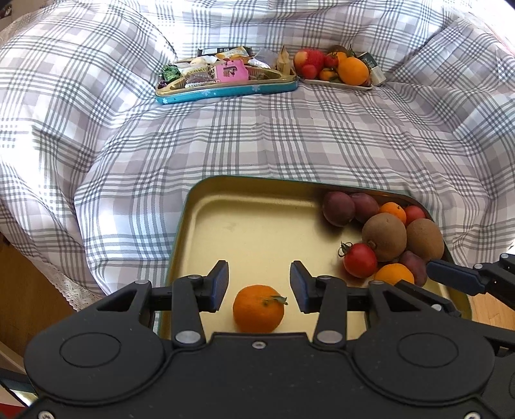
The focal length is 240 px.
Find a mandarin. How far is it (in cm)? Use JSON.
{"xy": [258, 308], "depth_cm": 17.1}
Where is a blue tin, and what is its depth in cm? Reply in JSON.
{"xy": [225, 90], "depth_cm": 43.0}
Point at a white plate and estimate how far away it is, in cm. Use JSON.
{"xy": [335, 84], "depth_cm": 47.1}
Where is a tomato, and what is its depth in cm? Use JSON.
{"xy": [360, 259], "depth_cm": 22.2}
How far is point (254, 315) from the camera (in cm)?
17.0
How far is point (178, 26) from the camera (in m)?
0.469
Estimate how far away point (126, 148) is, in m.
0.345
